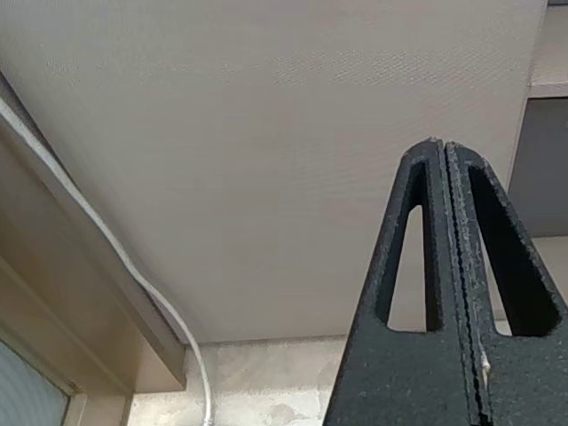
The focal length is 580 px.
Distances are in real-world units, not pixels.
Question: Between pixel column 358, row 164 and pixel column 254, row 69, how far is it?
Answer: 13.9 centimetres

Question: Estimate the camera's range to pixel column 152, row 31.
Answer: 43.2 centimetres

Question: Tell me the distance between the camera and pixel column 358, row 164.
Answer: 53.7 centimetres

